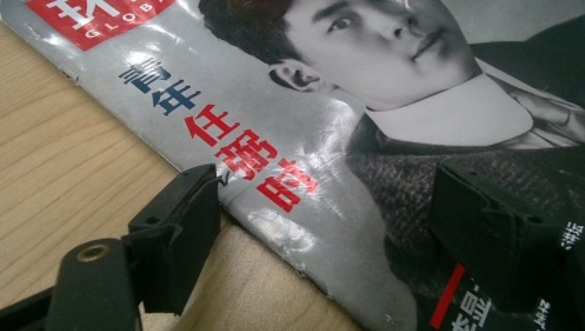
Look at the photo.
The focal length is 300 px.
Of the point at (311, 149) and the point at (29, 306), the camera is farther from the point at (311, 149).
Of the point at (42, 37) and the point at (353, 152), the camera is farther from the point at (42, 37).
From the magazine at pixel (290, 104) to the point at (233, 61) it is 3.5 centimetres.
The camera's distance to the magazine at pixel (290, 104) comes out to 12.5 centimetres.
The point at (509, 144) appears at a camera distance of 11.7 centimetres.
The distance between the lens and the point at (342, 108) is 12.4 centimetres.
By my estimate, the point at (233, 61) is 13.5 centimetres from the camera.
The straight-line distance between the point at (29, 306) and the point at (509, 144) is 15.0 centimetres.
